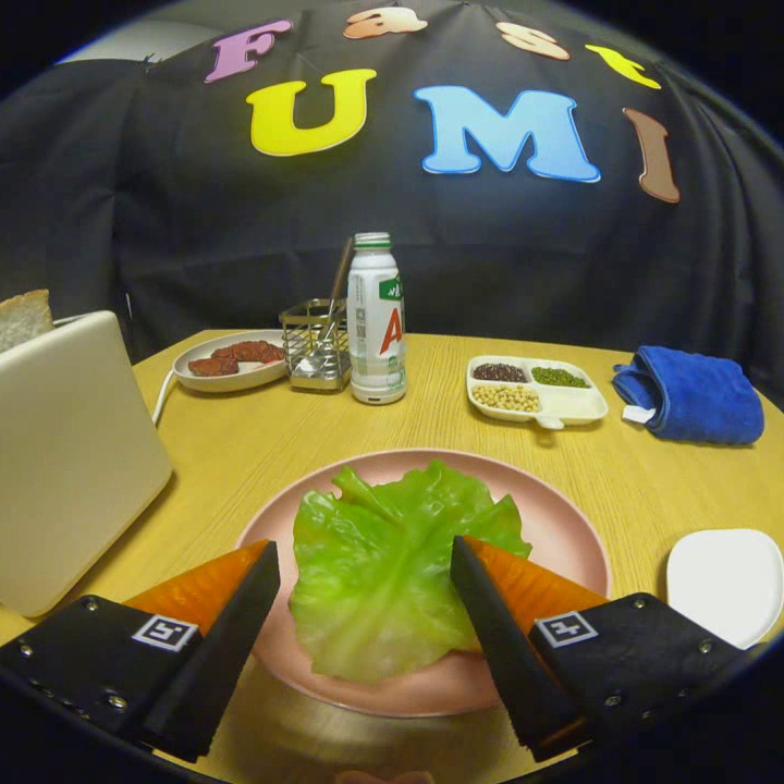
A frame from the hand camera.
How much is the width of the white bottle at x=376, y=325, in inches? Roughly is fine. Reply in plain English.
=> Measured across, the white bottle at x=376, y=325 comes to 2in.
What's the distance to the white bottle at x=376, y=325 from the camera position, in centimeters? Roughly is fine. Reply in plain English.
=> The white bottle at x=376, y=325 appears at a camera distance of 35cm.
